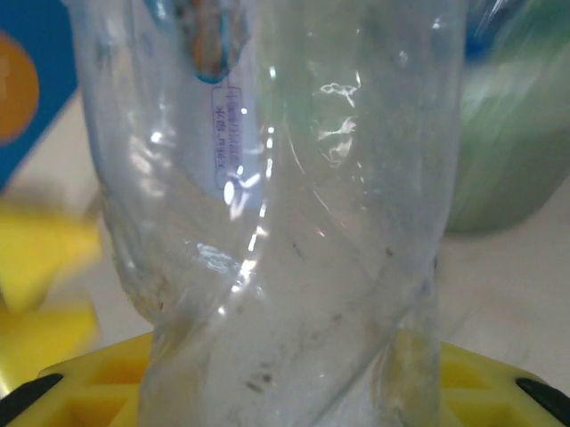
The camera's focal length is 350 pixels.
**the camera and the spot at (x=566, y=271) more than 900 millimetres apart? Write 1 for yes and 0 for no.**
0

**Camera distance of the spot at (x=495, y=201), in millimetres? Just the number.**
297

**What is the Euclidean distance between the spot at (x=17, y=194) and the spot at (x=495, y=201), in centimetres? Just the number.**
69.3

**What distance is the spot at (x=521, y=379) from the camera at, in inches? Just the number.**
2.5

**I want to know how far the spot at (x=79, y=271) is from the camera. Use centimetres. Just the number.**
60.5

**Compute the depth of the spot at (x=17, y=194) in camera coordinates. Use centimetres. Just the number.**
58.4

